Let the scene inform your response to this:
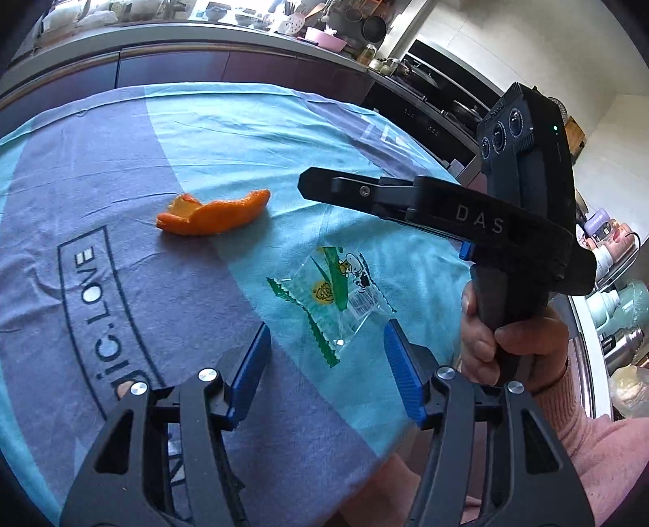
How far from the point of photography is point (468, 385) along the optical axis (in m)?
0.066

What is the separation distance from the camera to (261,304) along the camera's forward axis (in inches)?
5.33

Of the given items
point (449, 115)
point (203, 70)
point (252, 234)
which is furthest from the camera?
point (449, 115)

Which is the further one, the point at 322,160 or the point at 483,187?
the point at 483,187

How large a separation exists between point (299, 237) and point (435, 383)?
0.135 m

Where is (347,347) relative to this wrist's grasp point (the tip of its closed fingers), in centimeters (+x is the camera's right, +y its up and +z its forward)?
(1.2, -1.6, 1.3)

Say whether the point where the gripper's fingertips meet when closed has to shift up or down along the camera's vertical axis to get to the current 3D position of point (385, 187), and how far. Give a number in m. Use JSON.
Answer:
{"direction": "up", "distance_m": 0.069}

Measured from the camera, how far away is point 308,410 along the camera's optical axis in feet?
0.363

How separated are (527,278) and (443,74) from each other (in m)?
1.920

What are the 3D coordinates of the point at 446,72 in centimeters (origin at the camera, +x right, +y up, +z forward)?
(86.3, 137.5, 125.6)

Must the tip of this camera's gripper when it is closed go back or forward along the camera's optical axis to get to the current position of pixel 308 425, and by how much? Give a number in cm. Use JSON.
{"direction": "back", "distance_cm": 2.5}

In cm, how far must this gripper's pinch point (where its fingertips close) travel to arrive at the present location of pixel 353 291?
4.7

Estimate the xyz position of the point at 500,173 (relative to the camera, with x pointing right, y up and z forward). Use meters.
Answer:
(0.111, 0.057, 0.124)

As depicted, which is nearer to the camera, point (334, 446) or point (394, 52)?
point (334, 446)

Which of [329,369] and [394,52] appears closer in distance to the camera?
[329,369]

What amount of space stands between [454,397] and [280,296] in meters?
0.109

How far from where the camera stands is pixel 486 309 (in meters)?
0.118

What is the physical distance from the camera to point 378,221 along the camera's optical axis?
9.40 inches

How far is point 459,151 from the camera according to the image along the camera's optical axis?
1275 millimetres

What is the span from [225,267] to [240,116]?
222 mm

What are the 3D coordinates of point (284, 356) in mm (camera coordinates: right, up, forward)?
(-23, -50, 124)

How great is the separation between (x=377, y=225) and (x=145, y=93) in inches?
13.24

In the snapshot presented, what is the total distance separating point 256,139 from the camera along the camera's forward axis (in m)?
0.237

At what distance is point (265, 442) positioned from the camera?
0.091 metres

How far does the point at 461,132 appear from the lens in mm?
1191

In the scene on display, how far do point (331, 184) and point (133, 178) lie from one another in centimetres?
15.1

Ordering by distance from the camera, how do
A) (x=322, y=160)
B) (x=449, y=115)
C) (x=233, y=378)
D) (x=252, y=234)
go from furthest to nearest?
1. (x=449, y=115)
2. (x=322, y=160)
3. (x=252, y=234)
4. (x=233, y=378)
